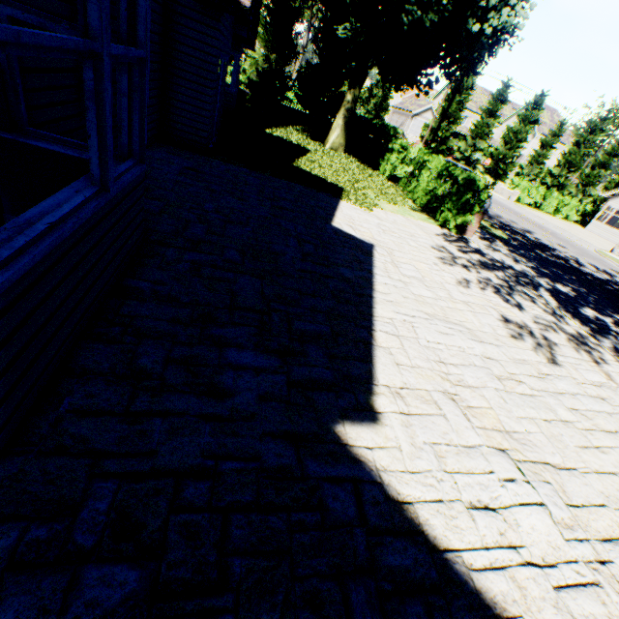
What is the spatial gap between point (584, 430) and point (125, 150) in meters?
6.33

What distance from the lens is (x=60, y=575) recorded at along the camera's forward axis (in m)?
1.53

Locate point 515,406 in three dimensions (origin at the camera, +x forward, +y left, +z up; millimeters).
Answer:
(3828, -2554, -1202)

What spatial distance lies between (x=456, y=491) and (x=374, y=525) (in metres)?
0.89

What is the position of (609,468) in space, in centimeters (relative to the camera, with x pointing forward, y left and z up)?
(346, -336, -178)

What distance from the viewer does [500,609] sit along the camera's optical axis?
2021mm

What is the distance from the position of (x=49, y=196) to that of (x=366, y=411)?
4.10m

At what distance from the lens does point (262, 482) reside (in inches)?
86.0

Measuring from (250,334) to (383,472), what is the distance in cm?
184

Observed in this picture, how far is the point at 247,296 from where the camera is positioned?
3.89m

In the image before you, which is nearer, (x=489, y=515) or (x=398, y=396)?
(x=489, y=515)

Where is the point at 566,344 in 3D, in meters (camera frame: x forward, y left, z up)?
(5.89, -4.88, -0.67)

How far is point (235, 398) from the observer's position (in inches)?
104

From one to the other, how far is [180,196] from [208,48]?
177 inches

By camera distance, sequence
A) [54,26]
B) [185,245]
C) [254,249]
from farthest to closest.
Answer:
[254,249]
[185,245]
[54,26]

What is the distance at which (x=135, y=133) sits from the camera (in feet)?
10.7

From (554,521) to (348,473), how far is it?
1914mm

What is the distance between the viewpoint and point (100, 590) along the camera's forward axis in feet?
5.04

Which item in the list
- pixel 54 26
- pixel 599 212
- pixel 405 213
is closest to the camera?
pixel 54 26

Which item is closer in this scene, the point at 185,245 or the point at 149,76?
the point at 185,245

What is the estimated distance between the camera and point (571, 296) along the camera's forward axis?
8.55 m

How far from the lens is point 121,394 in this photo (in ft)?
7.77

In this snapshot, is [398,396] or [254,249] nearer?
[398,396]
